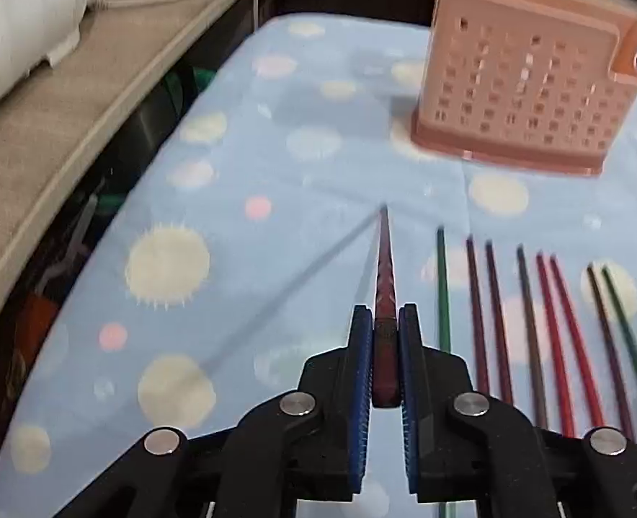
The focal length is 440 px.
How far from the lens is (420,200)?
325 mm

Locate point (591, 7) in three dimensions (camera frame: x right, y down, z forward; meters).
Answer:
(0.222, -0.204, 0.270)

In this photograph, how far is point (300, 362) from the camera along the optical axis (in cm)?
25.4

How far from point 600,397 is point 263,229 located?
0.253 metres

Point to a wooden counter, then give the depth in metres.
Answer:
[24, 138], 0.272 metres

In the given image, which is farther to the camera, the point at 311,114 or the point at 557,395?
the point at 311,114

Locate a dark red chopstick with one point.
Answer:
(384, 283)

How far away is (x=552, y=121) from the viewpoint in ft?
1.024

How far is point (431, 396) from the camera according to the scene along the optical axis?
81mm

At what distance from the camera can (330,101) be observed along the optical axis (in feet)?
1.311

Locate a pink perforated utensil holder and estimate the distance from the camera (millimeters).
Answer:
(528, 88), 289 millimeters

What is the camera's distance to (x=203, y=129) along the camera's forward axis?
37.3cm

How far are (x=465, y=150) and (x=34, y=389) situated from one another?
37.6 cm

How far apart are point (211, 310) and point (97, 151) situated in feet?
0.465

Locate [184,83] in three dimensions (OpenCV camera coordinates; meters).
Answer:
(-0.222, -0.271, 0.647)

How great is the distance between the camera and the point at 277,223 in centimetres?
31.3

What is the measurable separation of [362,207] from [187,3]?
30.0cm

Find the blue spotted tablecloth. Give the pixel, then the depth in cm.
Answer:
[276,138], 36.5 cm

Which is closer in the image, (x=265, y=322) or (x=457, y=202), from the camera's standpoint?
(x=265, y=322)

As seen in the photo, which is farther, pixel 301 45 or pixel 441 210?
pixel 301 45

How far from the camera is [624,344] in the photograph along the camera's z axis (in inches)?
9.73
